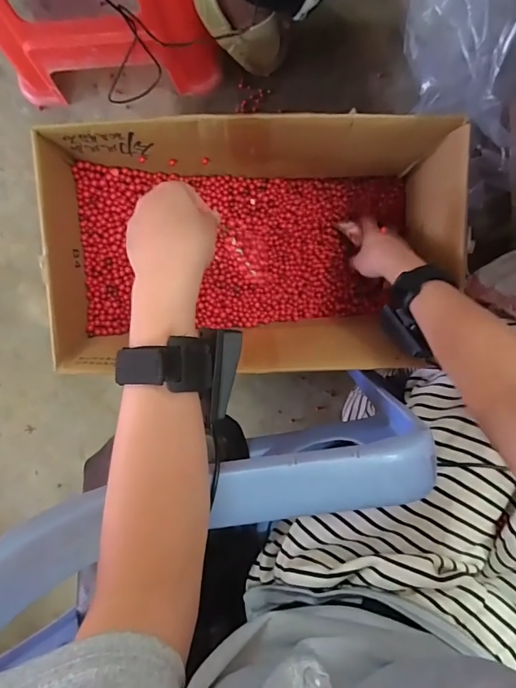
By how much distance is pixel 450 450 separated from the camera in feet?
1.26

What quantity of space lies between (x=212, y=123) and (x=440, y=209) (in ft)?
0.87

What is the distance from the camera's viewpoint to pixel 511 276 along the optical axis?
1.565 ft

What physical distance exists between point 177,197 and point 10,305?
0.75 meters

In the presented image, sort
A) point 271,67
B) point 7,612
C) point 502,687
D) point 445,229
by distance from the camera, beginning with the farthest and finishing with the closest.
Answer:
point 271,67, point 445,229, point 7,612, point 502,687

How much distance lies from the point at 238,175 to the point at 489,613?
1.743ft

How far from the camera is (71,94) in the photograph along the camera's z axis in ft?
2.61

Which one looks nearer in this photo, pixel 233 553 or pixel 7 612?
pixel 7 612

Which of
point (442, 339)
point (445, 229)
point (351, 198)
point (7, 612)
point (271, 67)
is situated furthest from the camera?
point (271, 67)

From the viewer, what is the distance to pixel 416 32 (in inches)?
28.80

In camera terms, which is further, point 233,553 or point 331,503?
point 233,553

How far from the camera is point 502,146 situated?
0.71 meters

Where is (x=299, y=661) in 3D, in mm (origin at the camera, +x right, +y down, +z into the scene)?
(20, 152, 197)

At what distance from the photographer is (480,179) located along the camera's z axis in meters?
0.78

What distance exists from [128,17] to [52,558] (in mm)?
739

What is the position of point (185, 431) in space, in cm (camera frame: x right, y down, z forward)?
(-4.6, 5.5, 25.5)

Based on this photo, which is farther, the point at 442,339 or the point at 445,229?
the point at 445,229

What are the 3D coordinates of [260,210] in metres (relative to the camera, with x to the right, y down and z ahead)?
(0.003, -0.172, 0.530)

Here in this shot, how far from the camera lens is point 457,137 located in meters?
0.43

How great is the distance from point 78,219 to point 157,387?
0.33 meters

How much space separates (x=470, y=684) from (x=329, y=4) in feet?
3.53

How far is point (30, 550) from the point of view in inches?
10.07

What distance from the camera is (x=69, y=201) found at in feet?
1.54
